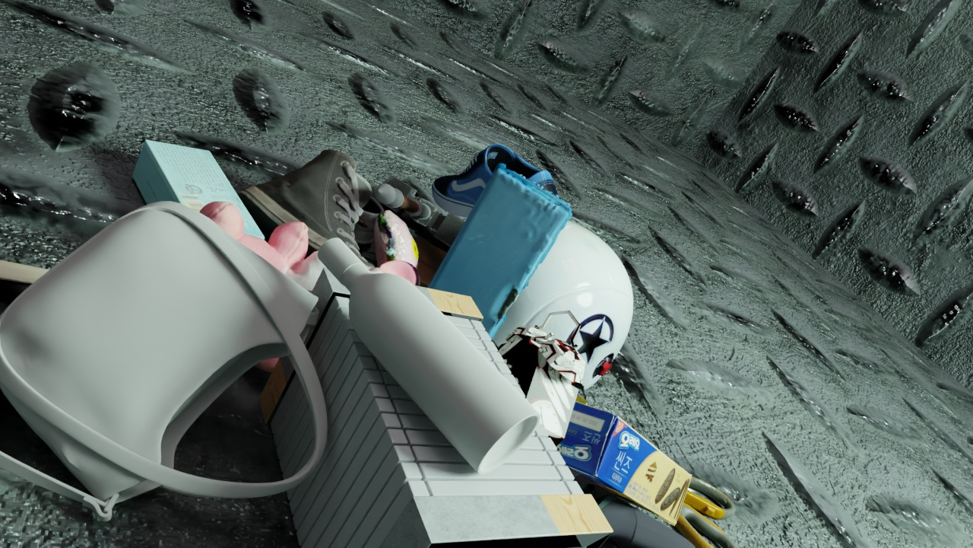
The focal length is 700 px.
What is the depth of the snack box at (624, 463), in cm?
65.8
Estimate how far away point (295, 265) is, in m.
0.598
